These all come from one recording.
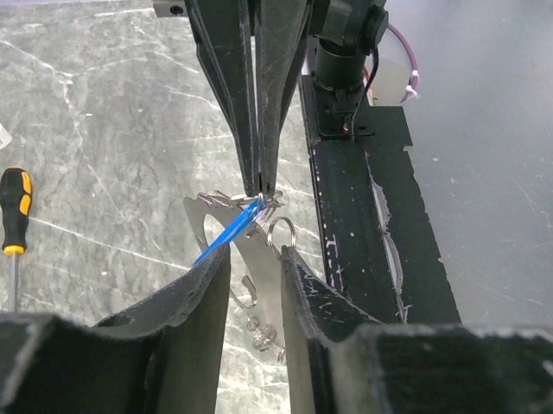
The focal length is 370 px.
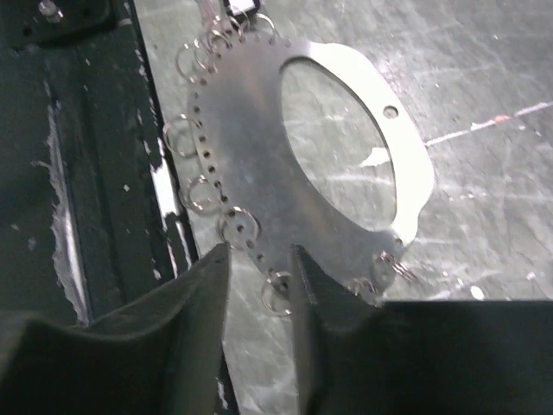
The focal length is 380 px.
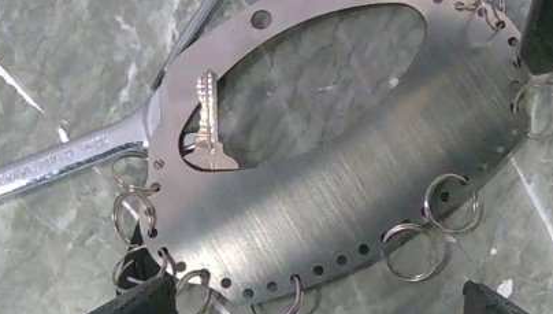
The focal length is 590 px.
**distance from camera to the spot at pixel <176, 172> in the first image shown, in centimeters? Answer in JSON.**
{"answer_cm": 43.7}

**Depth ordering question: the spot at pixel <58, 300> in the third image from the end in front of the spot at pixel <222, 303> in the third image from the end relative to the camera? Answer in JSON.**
{"answer": false}

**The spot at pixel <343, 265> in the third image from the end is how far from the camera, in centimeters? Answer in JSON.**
{"answer_cm": 38.0}

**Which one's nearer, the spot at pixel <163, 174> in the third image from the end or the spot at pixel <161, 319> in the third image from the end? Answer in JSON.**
{"answer": "spot at pixel <161, 319> in the third image from the end"}

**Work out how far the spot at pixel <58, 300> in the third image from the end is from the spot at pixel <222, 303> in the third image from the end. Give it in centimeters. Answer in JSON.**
{"answer_cm": 31.8}

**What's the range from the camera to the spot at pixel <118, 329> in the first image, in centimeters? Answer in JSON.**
{"answer_cm": 6.9}

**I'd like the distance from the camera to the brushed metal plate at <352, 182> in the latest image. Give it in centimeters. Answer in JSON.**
{"answer_cm": 23.7}

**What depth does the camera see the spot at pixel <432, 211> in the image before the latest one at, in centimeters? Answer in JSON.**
{"answer_cm": 20.2}

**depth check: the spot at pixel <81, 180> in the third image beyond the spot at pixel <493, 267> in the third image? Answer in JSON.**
{"answer": true}

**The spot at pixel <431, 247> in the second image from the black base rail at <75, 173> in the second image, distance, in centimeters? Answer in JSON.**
{"answer_cm": 20.7}

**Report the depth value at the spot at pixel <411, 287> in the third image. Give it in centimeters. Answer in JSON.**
{"answer_cm": 22.5}

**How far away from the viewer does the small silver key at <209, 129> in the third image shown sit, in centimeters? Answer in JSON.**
{"answer_cm": 24.8}

